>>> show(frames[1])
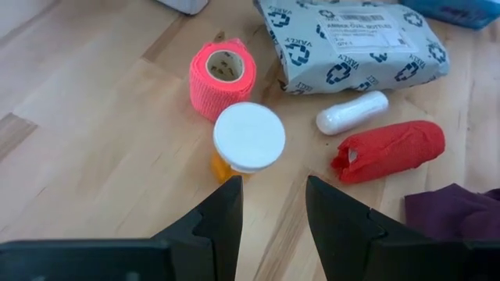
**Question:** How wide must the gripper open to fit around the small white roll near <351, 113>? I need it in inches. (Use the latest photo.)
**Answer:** roughly 1.0 in

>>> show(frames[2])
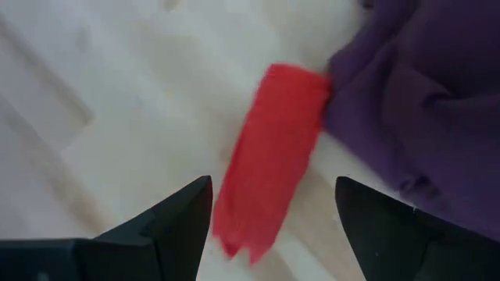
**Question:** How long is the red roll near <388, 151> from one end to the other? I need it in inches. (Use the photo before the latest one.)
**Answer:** roughly 4.7 in

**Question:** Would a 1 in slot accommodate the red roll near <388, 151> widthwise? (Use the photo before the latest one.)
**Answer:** no

